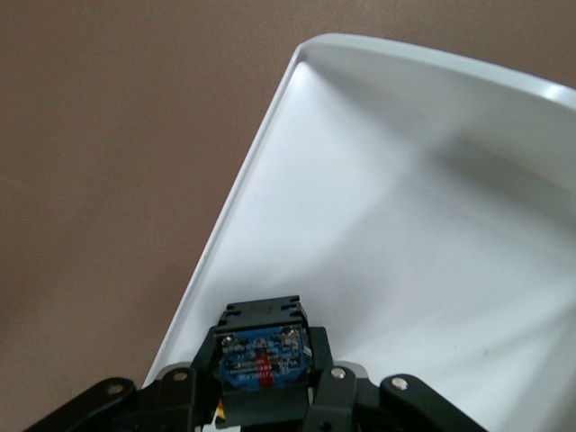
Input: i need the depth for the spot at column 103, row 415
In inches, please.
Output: 3.9 in
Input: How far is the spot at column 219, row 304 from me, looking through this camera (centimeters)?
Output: 15.4 cm
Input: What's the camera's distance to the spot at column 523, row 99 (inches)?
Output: 5.3 in
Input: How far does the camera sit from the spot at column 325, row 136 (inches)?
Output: 5.7 in
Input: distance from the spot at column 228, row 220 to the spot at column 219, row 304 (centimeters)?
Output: 3.8 cm
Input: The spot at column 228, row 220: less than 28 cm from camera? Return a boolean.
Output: true
